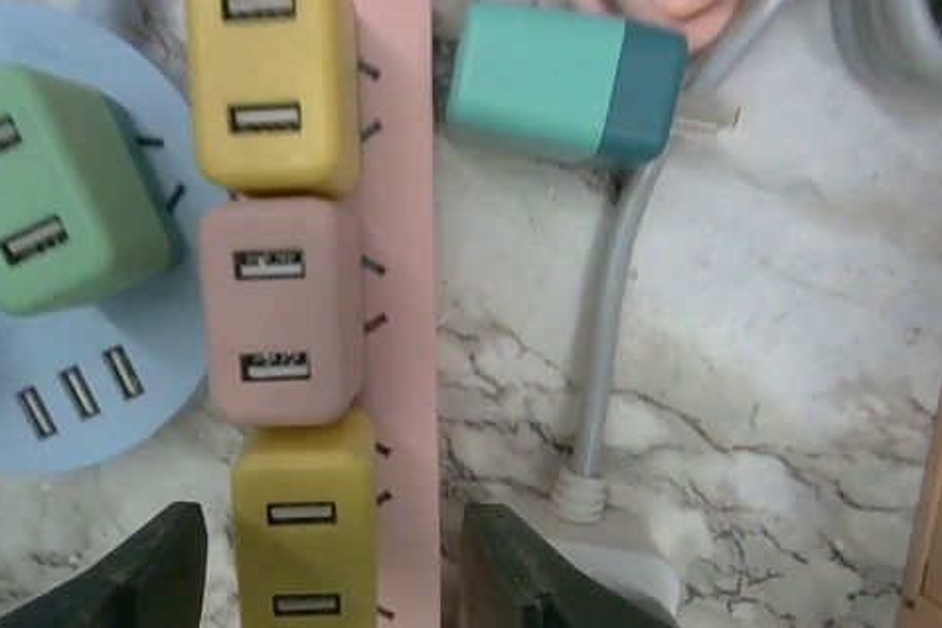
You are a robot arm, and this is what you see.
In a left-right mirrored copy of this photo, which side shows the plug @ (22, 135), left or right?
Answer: right
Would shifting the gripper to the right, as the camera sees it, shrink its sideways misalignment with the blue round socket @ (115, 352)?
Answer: no
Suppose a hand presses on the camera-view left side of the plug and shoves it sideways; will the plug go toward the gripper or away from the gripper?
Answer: toward the gripper
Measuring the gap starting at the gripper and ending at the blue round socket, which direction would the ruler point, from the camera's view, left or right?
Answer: left
